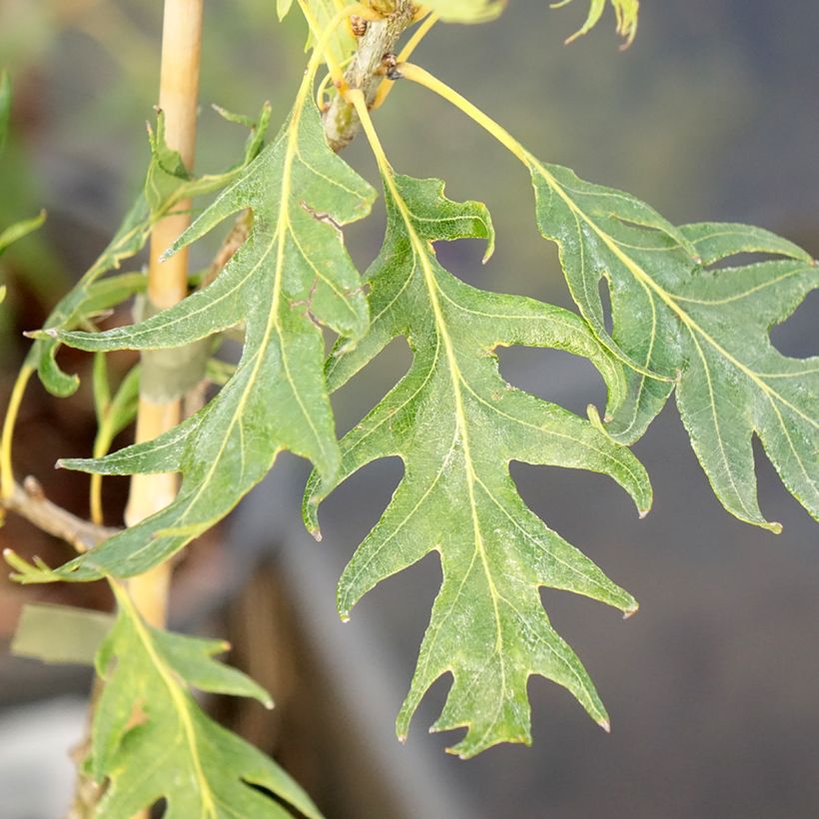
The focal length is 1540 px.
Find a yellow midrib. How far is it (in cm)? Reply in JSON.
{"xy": [458, 406], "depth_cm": 31.3}
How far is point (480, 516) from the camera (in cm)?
31.3
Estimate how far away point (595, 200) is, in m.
0.330
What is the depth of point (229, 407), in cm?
29.1
